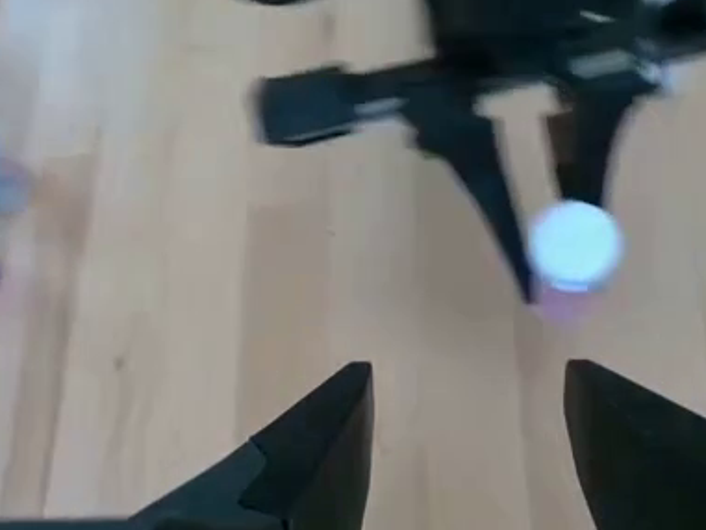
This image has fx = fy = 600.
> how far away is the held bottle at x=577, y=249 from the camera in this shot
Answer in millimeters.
173 millimetres
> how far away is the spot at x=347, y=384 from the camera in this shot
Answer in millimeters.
92 millimetres
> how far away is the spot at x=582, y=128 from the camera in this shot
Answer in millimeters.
199 millimetres
